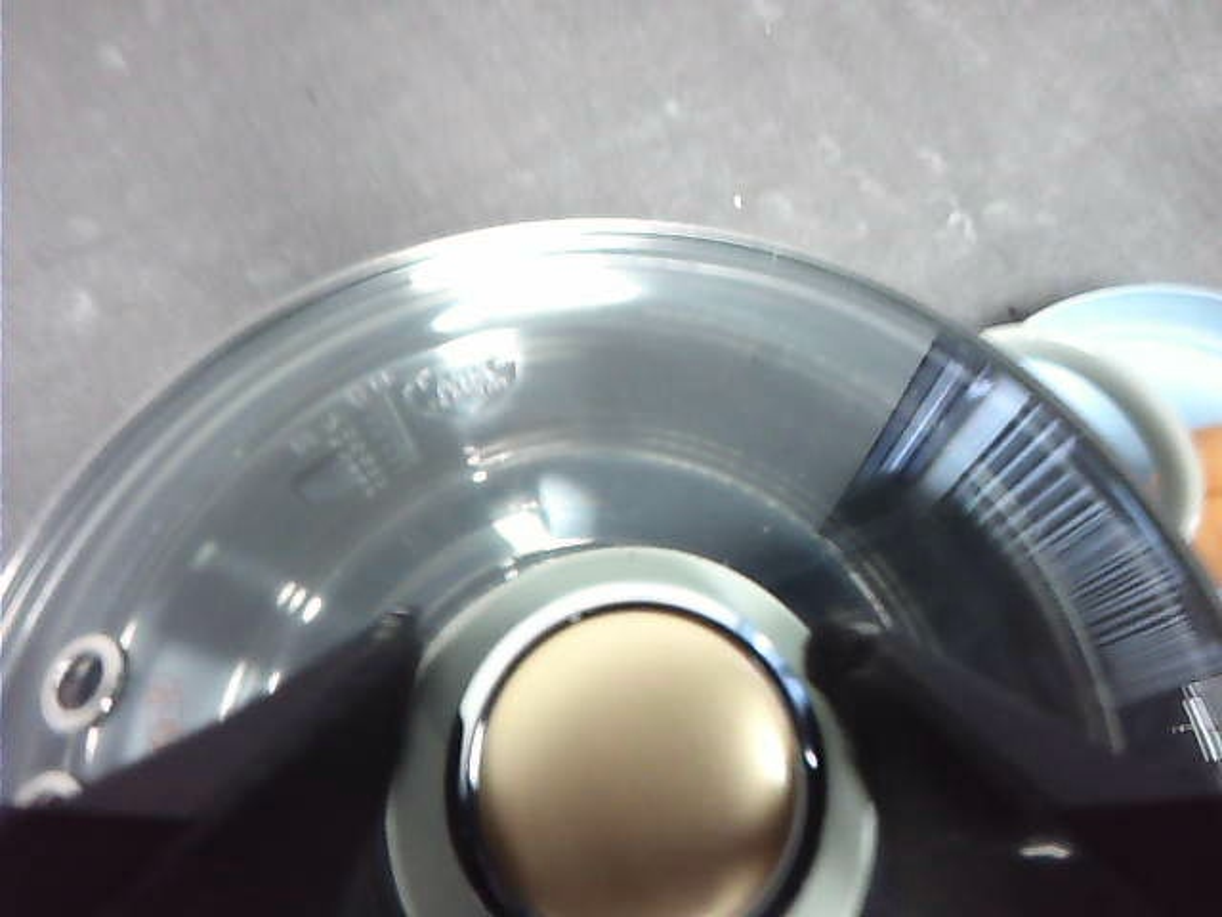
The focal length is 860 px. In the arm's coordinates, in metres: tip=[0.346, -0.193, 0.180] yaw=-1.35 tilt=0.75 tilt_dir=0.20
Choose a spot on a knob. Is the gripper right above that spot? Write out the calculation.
Knob: pixel (634, 767)
Spot straight below the gripper: (625, 634)
Offset right in the picture ≈ 0.001 m
Offset up in the picture ≈ -0.020 m
Picture right, in the arm's axes = (cos(yaw), sin(yaw)) = (cos(-1.35), sin(-1.35)) = (0.219, -0.976)
Picture up, in the arm's axes = (-sin(yaw), cos(yaw)) = (0.976, 0.219)
Move = offset right × picture right + offset up × picture up = 0.001 × (0.219, -0.976) + (-0.020) × (0.976, 0.219) = (-0.019, -0.005) m
Target = tip + move = (0.346, -0.193) + (-0.019, -0.005) = (0.327, -0.198) m
Distance to move = √((-0.019)² + (-0.005)²) = 0.01965 m
Lined up (within 0.02 m)? 0.01965 < 0.02, so yes
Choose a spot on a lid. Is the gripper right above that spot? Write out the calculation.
Lid: pixel (575, 440)
Spot straight below the gripper: (625, 634)
Offset right in the picture ≈ -0.012 m
Offset up in the picture ≈ 0.066 m
Picture right, in the arm's axes = (cos(yaw), sin(yaw)) = (cos(-1.35), sin(-1.35)) = (0.219, -0.976)
Picture up, in the arm's axes = (-sin(yaw), cos(yaw)) = (0.976, 0.219)
Move = offset right × picture right + offset up × picture up = -0.012 × (0.219, -0.976) + 0.066 × (0.976, 0.219) = (0.062, 0.026) m
Target = tip + move = (0.346, -0.193) + (0.062, 0.026) = (0.408, -0.167) m
Distance to move = √(0.062² + 0.026²) = 0.067 m
Lined up (within 0.02 m)? 0.067 ≥ 0.02, so no
